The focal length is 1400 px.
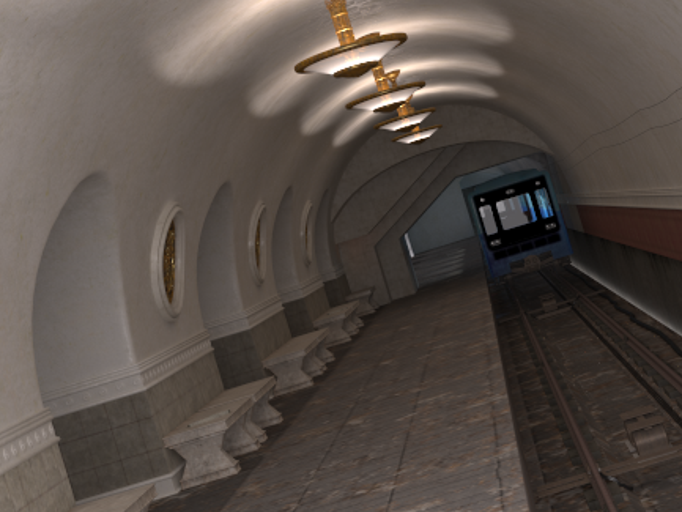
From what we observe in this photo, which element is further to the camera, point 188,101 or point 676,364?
point 676,364

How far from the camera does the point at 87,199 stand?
12.1 m

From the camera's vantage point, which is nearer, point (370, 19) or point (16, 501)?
point (16, 501)

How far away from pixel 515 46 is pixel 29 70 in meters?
9.87

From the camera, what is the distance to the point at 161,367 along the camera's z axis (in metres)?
13.7

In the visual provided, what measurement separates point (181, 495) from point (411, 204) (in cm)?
2060

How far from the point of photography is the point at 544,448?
1504 cm

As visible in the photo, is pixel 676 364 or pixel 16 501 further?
pixel 676 364

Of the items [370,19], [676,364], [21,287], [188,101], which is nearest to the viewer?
[21,287]

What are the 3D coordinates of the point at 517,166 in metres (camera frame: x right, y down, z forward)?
(6.41, -3.26, 50.36)

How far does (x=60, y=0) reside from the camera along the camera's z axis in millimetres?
8358

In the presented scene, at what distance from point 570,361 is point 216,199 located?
6.99 metres

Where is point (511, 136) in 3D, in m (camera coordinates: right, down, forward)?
(3.79, -2.66, 30.83)

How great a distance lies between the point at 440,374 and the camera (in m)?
15.7

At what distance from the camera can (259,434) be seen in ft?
47.8

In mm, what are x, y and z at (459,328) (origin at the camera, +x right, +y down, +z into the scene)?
(1748, 1066, 20602)

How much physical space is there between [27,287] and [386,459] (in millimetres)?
3106

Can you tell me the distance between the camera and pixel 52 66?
9.07 meters

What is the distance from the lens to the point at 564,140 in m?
26.1

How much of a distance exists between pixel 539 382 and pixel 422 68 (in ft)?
17.7

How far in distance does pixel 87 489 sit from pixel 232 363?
6.02 metres

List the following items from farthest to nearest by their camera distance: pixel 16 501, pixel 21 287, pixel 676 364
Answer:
pixel 676 364
pixel 21 287
pixel 16 501

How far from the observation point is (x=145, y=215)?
13422 mm
